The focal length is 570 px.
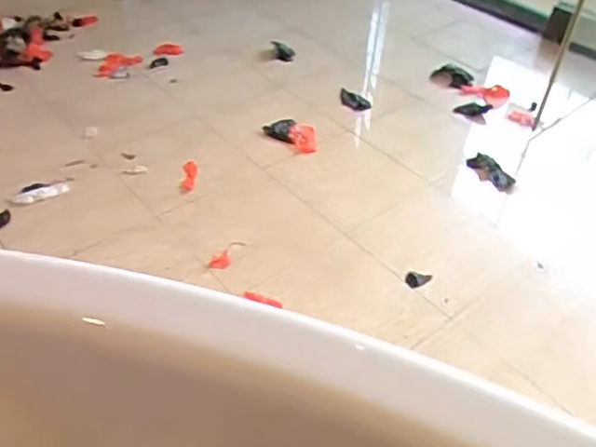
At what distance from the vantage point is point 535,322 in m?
1.058

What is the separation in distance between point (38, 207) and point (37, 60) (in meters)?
0.652

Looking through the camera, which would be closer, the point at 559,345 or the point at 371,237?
the point at 559,345

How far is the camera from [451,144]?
1481 mm

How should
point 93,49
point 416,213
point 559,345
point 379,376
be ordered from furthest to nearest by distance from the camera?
point 93,49
point 416,213
point 559,345
point 379,376

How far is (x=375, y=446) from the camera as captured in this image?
355 millimetres

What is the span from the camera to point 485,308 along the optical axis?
3.611ft

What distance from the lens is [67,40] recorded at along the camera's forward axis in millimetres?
1852

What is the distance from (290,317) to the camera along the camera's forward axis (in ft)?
1.202

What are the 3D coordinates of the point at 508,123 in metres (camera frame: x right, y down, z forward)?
(0.626, -0.297, 1.694)

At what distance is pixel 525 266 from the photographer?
1.160 metres

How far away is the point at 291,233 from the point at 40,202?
58.1 cm

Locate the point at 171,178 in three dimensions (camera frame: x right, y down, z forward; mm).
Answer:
(-301, -108, 1361)

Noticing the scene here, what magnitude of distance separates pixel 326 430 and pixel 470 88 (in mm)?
1533

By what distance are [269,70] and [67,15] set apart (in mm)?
728

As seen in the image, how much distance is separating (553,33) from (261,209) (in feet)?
4.445

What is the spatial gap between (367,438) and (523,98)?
165.7cm

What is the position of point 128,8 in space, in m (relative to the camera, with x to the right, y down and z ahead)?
(-0.598, -0.755, 2.007)

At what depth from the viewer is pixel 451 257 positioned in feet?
3.977

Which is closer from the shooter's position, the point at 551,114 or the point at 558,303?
the point at 558,303

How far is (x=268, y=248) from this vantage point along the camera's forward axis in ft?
3.906

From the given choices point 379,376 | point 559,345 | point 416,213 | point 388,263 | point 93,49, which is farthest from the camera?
point 93,49

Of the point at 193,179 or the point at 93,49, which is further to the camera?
the point at 93,49
